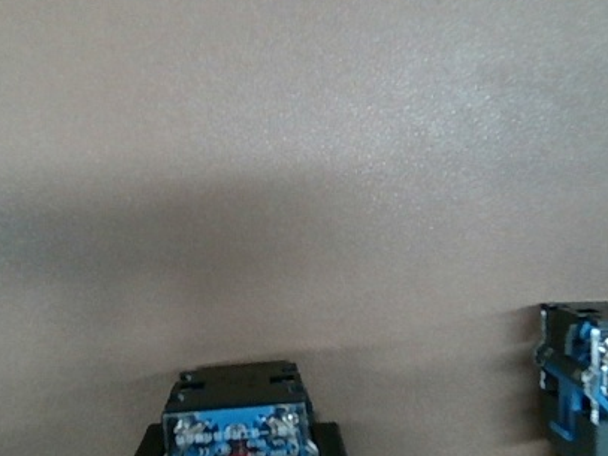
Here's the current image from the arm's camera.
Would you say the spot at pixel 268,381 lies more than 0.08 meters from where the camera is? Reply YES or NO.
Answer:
YES.
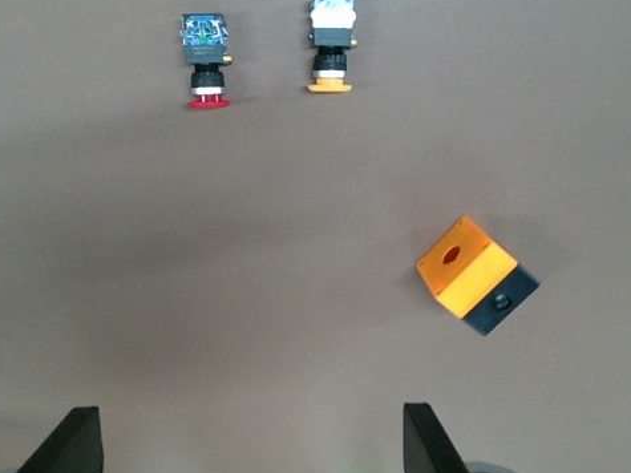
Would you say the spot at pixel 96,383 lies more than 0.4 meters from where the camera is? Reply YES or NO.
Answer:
YES.
